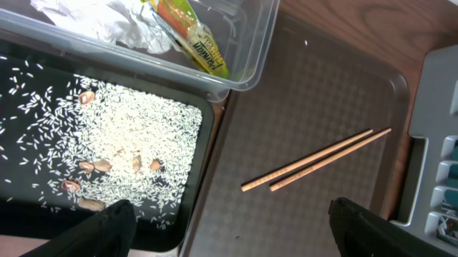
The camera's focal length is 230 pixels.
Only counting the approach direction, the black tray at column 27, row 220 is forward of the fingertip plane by 114 mm.
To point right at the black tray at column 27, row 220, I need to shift 227 mm left and 134 mm down.
